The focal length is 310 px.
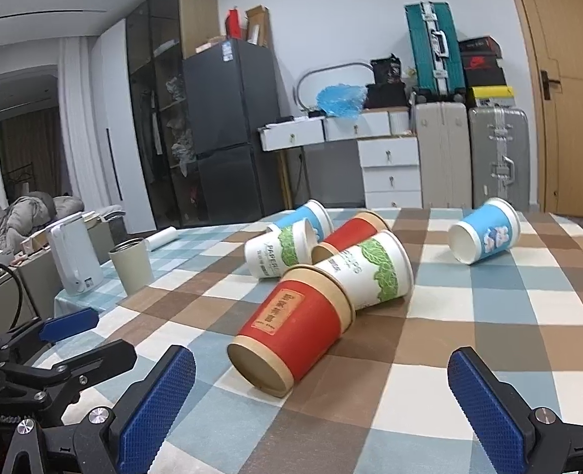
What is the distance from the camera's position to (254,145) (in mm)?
2246

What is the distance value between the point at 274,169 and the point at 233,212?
0.486m

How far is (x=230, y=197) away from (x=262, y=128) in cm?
62.3

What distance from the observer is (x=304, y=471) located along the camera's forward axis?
144mm

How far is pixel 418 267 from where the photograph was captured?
37.7 centimetres

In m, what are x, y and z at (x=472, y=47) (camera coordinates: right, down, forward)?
(1.097, -1.253, 1.433)

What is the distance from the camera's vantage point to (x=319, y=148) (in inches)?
97.01

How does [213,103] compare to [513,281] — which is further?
[213,103]

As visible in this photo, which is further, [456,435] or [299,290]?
[299,290]

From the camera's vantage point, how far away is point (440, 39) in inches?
54.79

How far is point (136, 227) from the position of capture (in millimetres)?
3610

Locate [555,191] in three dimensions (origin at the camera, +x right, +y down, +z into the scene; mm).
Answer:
(1984, -413, 1684)

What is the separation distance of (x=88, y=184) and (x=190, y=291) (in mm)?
3768

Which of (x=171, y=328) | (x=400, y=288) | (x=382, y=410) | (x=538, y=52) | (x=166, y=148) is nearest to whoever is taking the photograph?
(x=382, y=410)

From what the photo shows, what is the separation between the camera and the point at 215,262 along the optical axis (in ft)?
1.751

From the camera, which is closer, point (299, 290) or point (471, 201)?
point (299, 290)

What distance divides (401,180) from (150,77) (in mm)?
2659

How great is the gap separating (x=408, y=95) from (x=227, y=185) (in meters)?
1.504

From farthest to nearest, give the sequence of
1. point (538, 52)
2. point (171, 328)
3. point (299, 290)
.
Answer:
point (538, 52), point (171, 328), point (299, 290)

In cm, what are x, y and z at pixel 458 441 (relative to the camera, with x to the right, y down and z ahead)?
(10.1, 12.4, 13.7)

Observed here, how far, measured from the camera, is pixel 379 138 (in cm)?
174.1

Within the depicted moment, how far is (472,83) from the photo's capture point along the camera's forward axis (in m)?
1.477

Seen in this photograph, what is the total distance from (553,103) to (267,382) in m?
2.631
